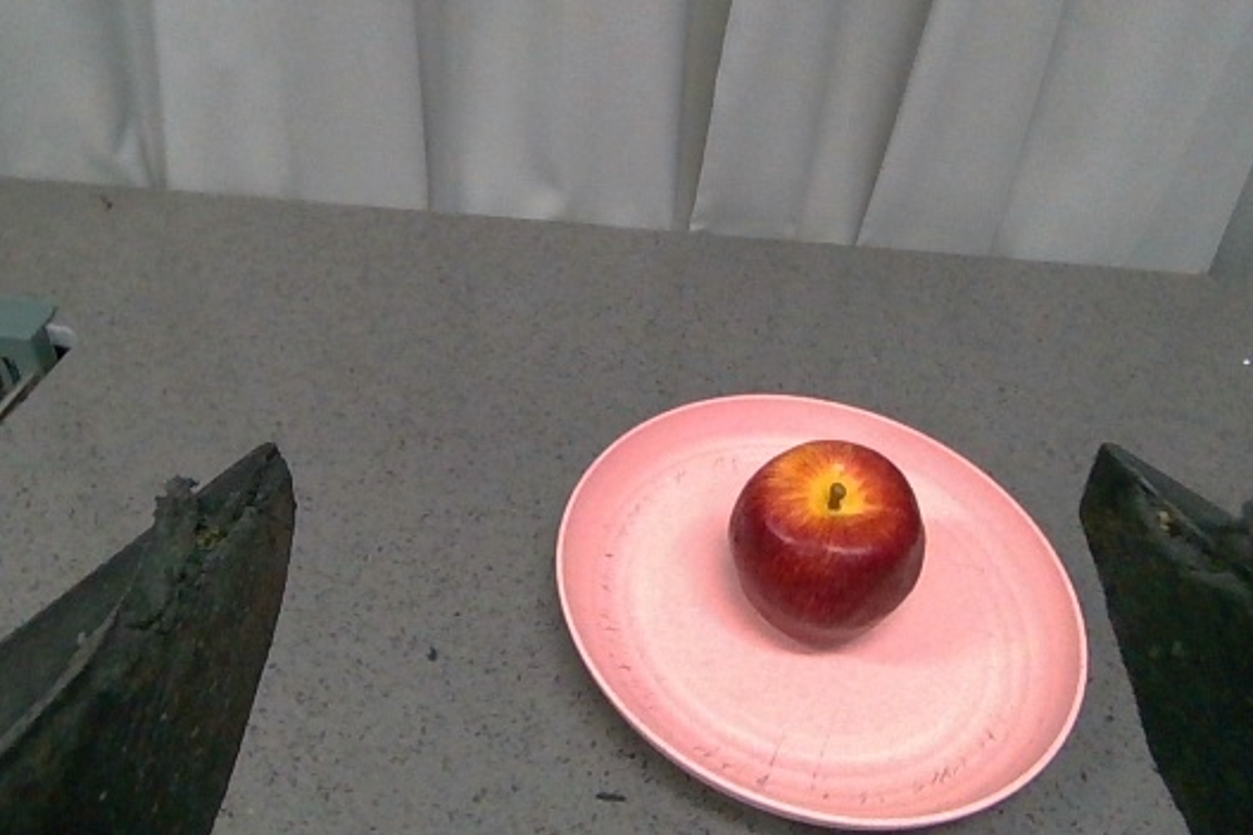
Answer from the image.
[request] A puck slides from the apple horizontally toward the left border of the image. Will it go over the image's central vertical line? Format: JSON
[reply] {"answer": "yes"}
[request] If this photo were rotated 360 degrees, which side would the apple be on, right or left? Format: JSON
[reply] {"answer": "right"}
